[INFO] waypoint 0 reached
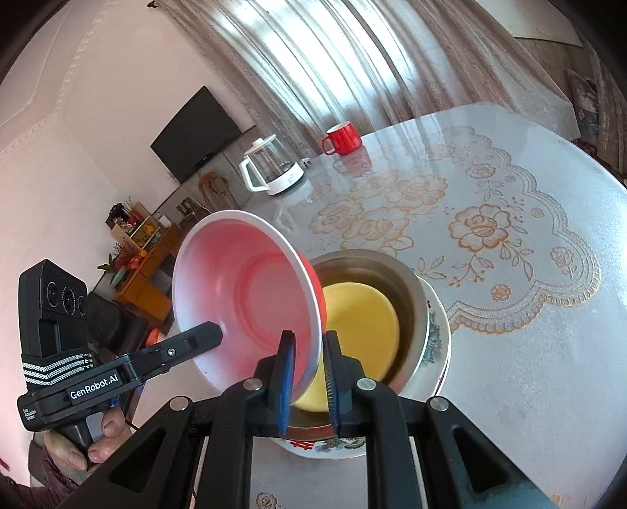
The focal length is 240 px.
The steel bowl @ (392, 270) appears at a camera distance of 18.2 centimetres.
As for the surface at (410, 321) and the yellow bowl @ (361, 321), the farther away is the yellow bowl @ (361, 321).
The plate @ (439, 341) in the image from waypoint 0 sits 15.1 centimetres from the camera.
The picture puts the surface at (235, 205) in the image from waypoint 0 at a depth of 227.5 centimetres.
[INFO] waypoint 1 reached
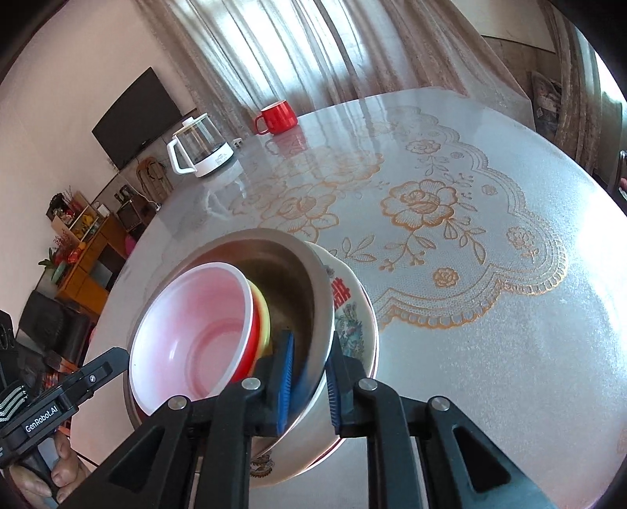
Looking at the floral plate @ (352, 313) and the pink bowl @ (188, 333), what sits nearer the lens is the floral plate.
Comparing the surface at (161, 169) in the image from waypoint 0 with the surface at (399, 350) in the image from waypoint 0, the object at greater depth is the surface at (161, 169) in the image from waypoint 0.
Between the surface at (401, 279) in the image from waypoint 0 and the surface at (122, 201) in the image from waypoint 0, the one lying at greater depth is the surface at (122, 201) in the image from waypoint 0.
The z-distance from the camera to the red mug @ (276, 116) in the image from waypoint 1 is 55.4 centimetres.
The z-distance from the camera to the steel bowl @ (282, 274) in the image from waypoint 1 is 15.6 centimetres.
